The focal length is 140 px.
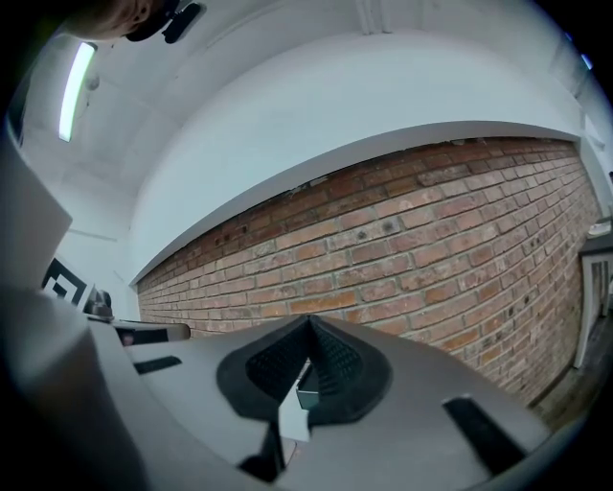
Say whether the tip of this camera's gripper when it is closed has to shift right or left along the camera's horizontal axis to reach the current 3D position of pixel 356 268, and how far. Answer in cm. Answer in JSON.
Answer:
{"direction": "right", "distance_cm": 15.4}

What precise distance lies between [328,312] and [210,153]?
915mm

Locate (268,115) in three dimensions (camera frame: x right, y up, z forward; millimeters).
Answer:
(-173, 565, 489)

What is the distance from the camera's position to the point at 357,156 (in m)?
0.401

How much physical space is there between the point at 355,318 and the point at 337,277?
0.140 m

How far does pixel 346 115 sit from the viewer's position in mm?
362

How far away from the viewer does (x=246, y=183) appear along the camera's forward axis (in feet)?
1.473

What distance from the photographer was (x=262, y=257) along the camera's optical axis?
555mm

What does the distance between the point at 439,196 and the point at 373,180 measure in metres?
0.230

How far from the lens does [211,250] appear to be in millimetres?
677

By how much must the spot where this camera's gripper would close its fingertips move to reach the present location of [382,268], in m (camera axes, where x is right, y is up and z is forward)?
(0.228, -0.015, 0.296)

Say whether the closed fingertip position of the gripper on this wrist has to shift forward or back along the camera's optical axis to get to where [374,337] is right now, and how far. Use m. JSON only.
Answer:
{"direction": "back", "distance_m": 0.035}

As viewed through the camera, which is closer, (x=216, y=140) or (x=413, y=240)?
(x=413, y=240)

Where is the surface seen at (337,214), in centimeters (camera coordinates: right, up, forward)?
(9.8, 10.8, 47.6)

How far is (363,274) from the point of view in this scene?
41.9 centimetres

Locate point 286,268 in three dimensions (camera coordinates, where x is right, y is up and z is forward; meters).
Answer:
(-0.078, -0.081, 0.509)

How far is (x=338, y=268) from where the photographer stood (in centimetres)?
44.8

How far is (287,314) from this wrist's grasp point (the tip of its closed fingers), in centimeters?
42.2

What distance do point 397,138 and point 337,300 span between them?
53.0cm

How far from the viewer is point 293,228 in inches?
20.65

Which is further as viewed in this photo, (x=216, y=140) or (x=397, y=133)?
(x=216, y=140)

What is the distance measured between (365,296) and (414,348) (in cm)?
38.4

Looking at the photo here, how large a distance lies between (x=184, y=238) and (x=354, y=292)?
0.844 metres

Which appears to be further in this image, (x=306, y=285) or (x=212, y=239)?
(x=212, y=239)

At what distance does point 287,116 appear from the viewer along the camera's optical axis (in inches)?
17.59
